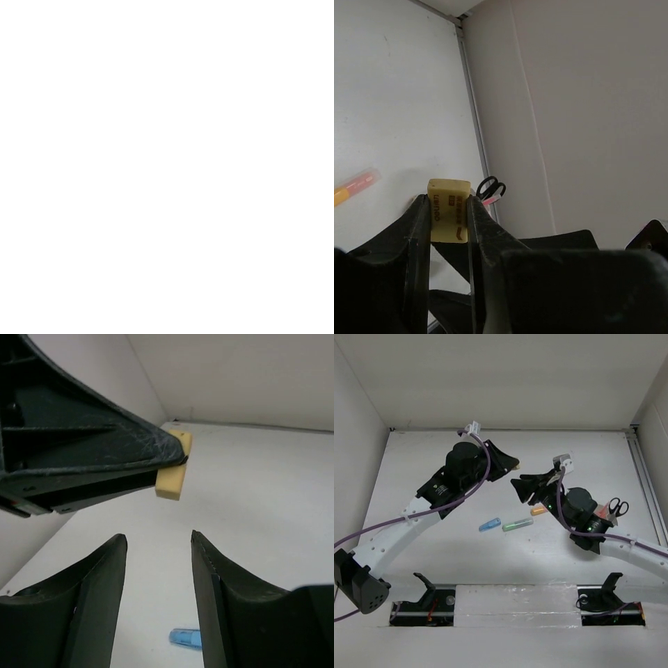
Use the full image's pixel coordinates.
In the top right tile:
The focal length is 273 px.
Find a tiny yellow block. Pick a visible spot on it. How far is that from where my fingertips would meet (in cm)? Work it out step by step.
Where the fingertips would meet: at (451, 200), depth: about 14.9 cm
Tiny yellow block: at (449, 209), depth: about 13.9 cm
Forward = object depth - fingertip depth = 13.9 - 14.9 = -1.0 cm
Right of the fingertips: about -0.1 cm
Down from the fingertips: about 0.3 cm
Straight-line distance = sqrt(forward^2 + right^2 + down^2) = sqrt((-1.0)^2 + (-0.1)^2 + 0.3^2) = 1.0 cm
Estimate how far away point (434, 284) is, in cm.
8.6
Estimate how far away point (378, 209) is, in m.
0.480
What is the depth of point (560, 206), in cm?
71.7
